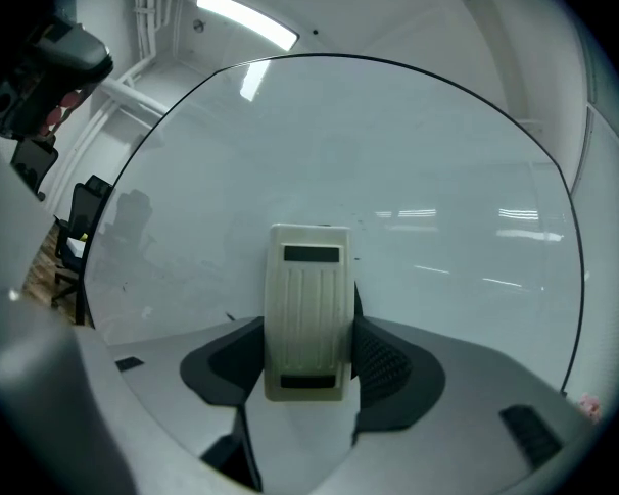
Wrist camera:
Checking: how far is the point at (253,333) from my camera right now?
7.4 cm
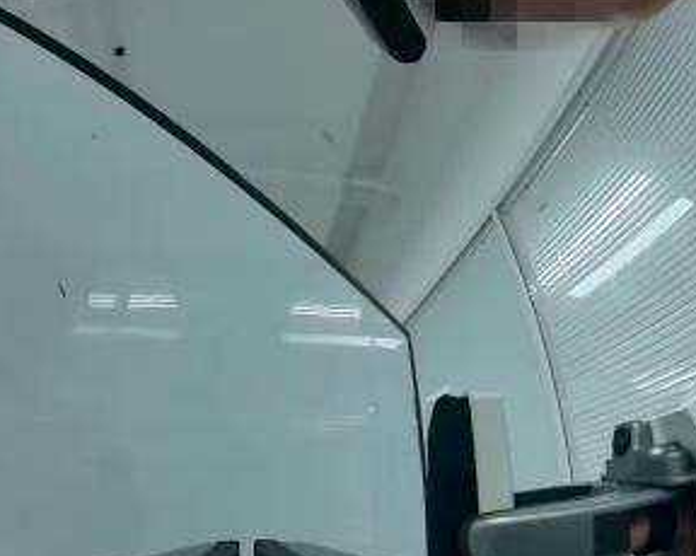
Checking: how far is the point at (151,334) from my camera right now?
27.4 cm
